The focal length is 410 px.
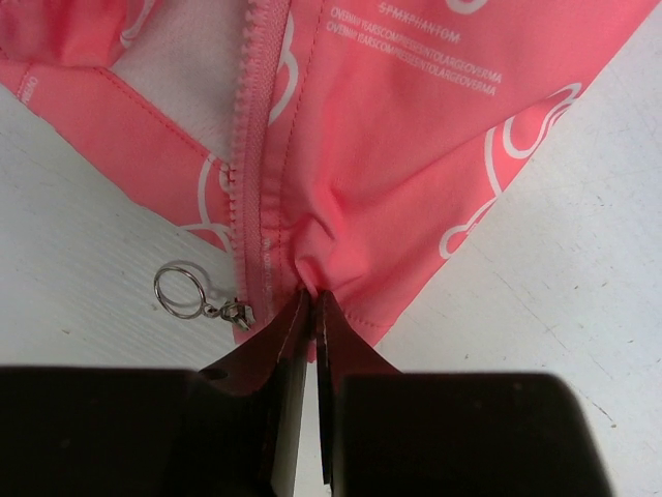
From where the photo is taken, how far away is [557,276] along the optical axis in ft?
0.498

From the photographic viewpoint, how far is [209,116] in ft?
0.391

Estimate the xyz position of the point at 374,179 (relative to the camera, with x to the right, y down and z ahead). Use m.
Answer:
(0.013, -0.022, 0.120)

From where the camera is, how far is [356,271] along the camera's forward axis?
0.447ft

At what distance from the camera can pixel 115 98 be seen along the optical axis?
11.5 cm

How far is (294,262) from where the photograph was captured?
135 millimetres

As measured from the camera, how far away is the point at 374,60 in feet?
0.349

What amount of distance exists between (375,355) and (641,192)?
11.6 cm

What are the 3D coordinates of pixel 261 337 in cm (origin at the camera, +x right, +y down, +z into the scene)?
(-1.7, 2.0, 9.8)

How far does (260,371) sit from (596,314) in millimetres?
147

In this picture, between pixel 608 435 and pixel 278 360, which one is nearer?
pixel 278 360

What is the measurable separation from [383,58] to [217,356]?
0.127 metres

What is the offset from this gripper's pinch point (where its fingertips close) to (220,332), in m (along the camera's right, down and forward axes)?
(-0.038, 0.015, 0.012)

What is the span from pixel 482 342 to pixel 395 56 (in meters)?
0.116

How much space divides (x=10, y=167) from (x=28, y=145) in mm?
11

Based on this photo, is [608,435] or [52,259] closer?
[52,259]

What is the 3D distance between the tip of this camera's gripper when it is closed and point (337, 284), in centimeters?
1.5

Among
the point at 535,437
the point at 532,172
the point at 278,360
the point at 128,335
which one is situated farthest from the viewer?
the point at 128,335

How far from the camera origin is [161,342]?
6.41 inches

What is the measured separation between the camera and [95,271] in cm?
14.6

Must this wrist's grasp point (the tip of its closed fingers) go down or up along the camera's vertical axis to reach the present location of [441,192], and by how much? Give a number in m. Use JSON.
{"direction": "up", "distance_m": 0.036}

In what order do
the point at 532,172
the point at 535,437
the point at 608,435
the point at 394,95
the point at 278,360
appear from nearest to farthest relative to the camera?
the point at 535,437 → the point at 278,360 → the point at 394,95 → the point at 532,172 → the point at 608,435

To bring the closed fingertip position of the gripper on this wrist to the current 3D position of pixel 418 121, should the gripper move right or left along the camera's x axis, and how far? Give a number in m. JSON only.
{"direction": "right", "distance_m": 0.030}

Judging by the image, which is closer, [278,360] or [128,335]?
[278,360]

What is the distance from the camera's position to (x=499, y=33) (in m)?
0.096

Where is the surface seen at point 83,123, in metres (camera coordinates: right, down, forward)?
(-0.072, -0.038, 0.116)

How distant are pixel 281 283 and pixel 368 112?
0.063m
